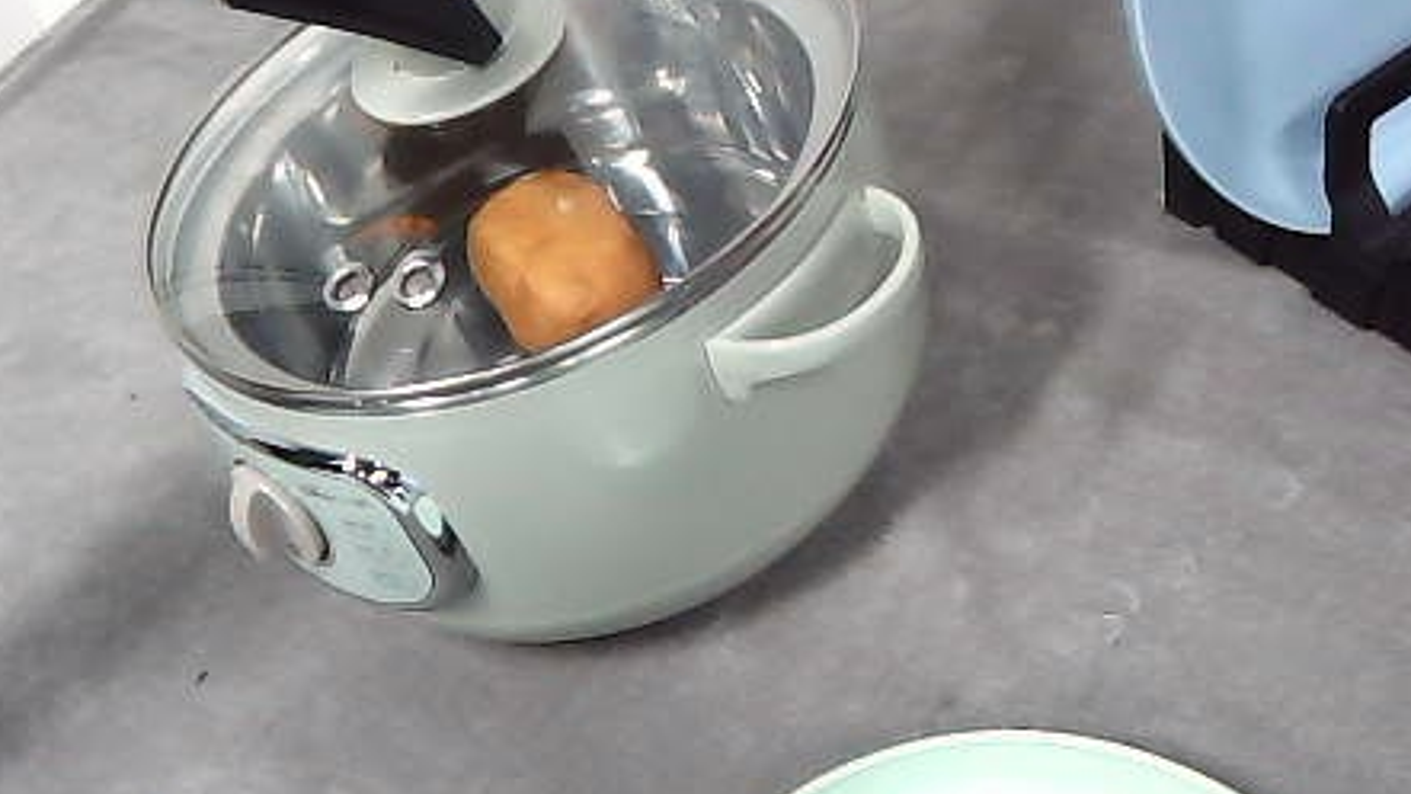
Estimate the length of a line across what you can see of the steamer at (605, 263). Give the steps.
Real size: about 22.2 cm
Opposite edges: (186, 387), (877, 184)
Size in the image = sqrt((877 - 186)^2 + (387 - 184)^2) = 720 px
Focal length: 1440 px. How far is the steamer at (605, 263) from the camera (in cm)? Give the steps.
Distance = focal length * real size / size in the image = 1440 * 22.2 / 720 = 44.4 cm
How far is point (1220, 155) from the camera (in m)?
0.473
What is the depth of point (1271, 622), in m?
0.434
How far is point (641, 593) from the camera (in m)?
0.454
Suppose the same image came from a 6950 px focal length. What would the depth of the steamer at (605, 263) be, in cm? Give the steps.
Distance = focal length * real size / size in the image = 6950 * 22.2 / 720 = 214.3 cm
